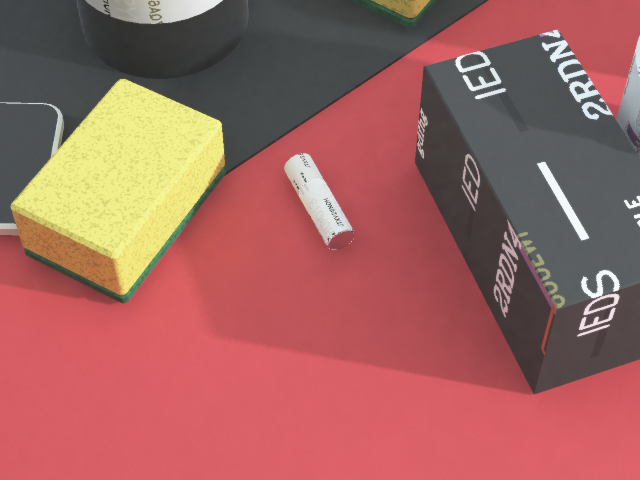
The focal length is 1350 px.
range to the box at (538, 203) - 559 millimeters
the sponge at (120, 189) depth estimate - 601 millimeters
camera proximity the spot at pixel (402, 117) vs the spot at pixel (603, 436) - the spot at pixel (603, 436)
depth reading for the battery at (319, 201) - 631 millimeters
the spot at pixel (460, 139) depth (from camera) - 584 millimeters
